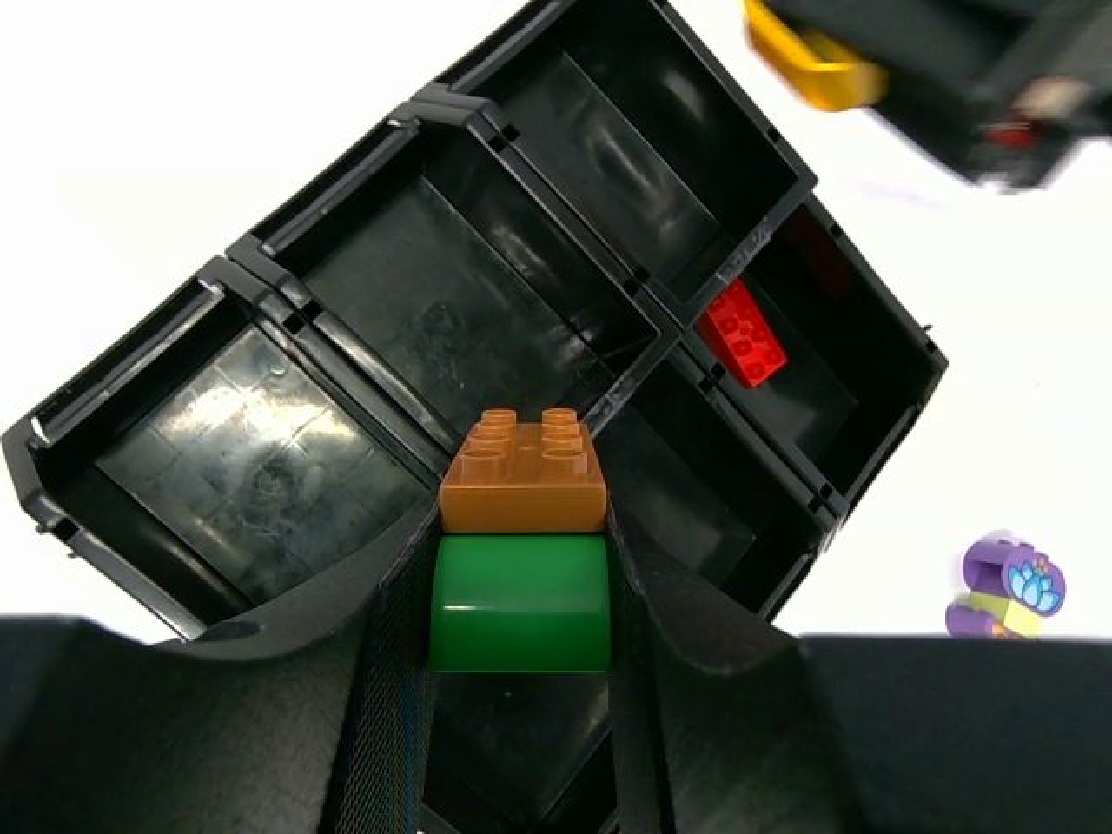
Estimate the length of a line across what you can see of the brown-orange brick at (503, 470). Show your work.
Real size ~ 3.0 cm
Edges: (449, 470), (600, 470)
Size in the image = 600 - 449 = 151 px
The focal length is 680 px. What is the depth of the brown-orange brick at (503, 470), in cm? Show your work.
Depth = focal length * real size / size in the image = 680 * 3.0 / 151 = 13.5 cm
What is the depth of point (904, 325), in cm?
38.5
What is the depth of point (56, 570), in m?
0.312
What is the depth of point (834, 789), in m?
0.030
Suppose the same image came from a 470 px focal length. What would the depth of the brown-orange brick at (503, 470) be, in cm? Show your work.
Depth = focal length * real size / size in the image = 470 * 3.0 / 151 = 9.3 cm
